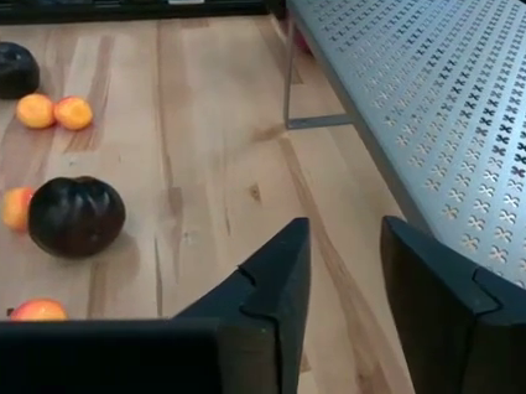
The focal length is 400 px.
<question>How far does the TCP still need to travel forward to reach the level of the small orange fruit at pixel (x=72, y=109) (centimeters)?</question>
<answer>around 28 centimeters</answer>
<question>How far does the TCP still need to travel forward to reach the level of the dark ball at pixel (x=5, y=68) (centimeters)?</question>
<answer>around 31 centimeters</answer>
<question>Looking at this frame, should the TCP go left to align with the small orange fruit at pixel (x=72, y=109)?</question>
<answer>yes</answer>
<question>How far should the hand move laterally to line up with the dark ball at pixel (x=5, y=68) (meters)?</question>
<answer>left by 0.32 meters</answer>
